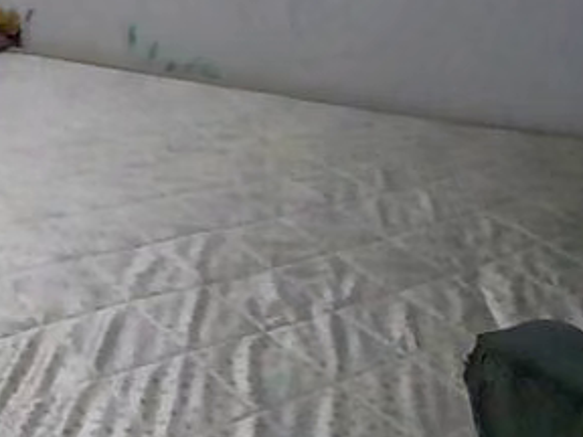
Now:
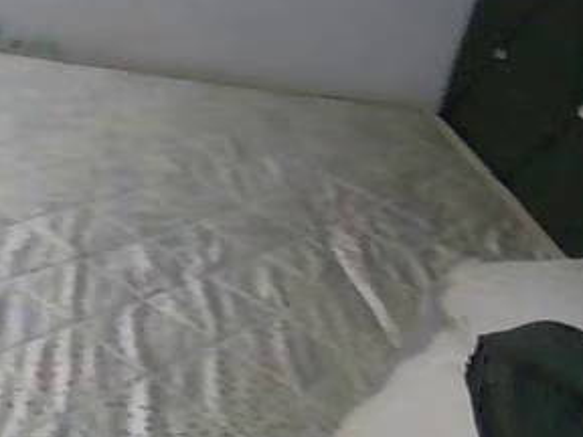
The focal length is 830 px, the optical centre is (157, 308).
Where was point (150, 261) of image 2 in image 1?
[277, 292]
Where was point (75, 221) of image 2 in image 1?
[205, 246]
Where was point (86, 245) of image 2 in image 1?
[211, 272]
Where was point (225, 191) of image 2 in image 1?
[368, 222]
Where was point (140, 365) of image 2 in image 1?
[250, 400]
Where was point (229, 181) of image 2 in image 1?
[374, 212]
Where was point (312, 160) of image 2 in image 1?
[470, 194]
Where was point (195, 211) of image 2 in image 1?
[332, 242]
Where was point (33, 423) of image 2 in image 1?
out of view
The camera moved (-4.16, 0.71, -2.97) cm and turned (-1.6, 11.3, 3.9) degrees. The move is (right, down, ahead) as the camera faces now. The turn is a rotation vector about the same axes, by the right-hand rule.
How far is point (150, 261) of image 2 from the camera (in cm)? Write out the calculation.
Match in image 1: (277, 292)
Lens distortion: small
Without the rotation = (277, 292) rotated by (1.6, -11.3, -3.9) degrees = (110, 266)
Disparity in x = 110 - 150 = -40 px
Pixels from centre = 110 - 157 = -47 px
Depth = (focal length * move right - pixels from centre * move ahead) / disparity = (830 * (-4.16) - (-47) * (-2.97)) / (-40) = (-3452.8 - 139.59) / (-40) = -3592.39 / (-40) = 89.8 cm
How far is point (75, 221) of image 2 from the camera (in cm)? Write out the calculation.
Match in image 1: (205, 246)
Lens distortion: small
Without the rotation = (205, 246) rotated by (1.6, -11.3, -3.9) degrees = (35, 224)
Disparity in x = 35 - 75 = -40 px
Pixels from centre = 35 - 157 = -122 px
Depth = (focal length * move right - pixels from centre * move ahead) / disparity = (830 * (-4.16) - (-122) * (-2.97)) / (-40) = (-3452.8 - 362.34) / (-40) = -3815.14 / (-40) = 95.4 cm
